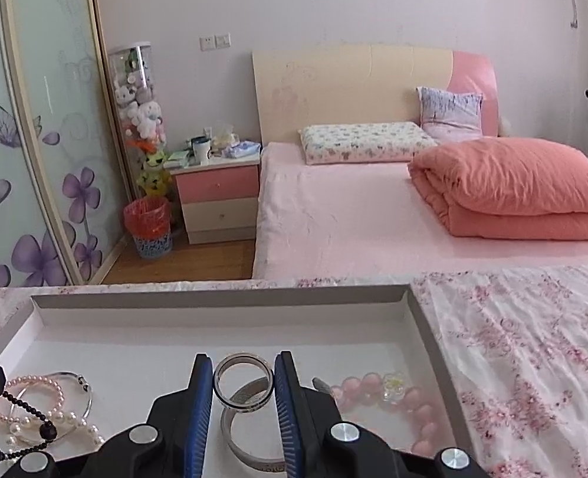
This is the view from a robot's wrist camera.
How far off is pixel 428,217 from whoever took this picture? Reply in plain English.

The z-distance from the camera to pixel 428,217 is 115.7 cm.

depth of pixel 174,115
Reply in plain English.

Along the camera's viewing axis, pixel 174,115 is 201.4 cm out.

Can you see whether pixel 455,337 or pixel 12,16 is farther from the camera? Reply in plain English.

Of pixel 455,337 and pixel 12,16, the one farther from the camera is pixel 12,16.

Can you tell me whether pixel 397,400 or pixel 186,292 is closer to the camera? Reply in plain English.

Weighing pixel 397,400 against pixel 186,292 for camera distance, the nearer is pixel 397,400.

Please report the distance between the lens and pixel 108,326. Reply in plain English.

From the lens, pixel 108,326 is about 26.9 cm away.

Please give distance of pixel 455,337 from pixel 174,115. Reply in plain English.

The distance of pixel 455,337 from pixel 174,115 is about 211.0 cm.

